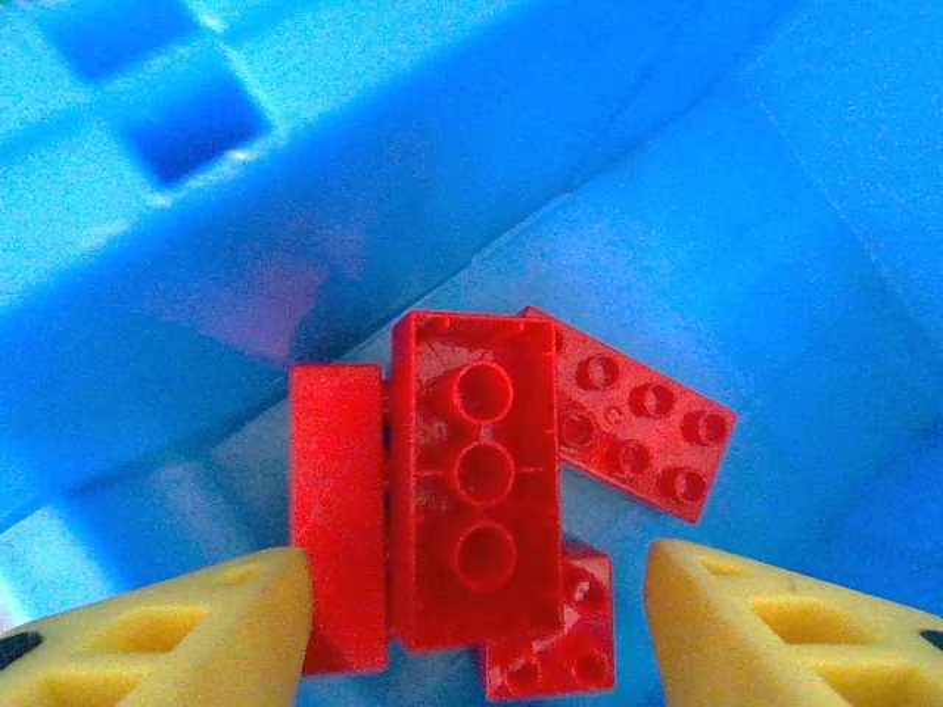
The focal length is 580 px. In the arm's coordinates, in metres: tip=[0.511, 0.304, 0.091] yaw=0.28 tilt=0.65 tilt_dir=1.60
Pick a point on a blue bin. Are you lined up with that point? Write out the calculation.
Blue bin: pixel (707, 192)
Where the gripper would land if lowered straight down: (460, 552)
Offset right in the picture ≈ 0.086 m
Offset up in the picture ≈ 0.099 m
Picture right, in the arm's axes = (cos(yaw), sin(yaw)) = (cos(0.28), sin(0.28)) = (0.961, 0.276)
Picture up, in the arm's axes = (-sin(yaw), cos(yaw)) = (-0.276, 0.961)
Move = offset right × picture right + offset up × picture up = 0.086 × (0.961, 0.276) + 0.099 × (-0.276, 0.961) = (0.055, 0.119) m
Target = tip + move = (0.511, 0.304) + (0.055, 0.119) = (0.566, 0.423) m
Distance to move = √(0.055² + 0.119²) = 0.131 m
Lined up (within 0.02 m)? 0.131 ≥ 0.02, so no
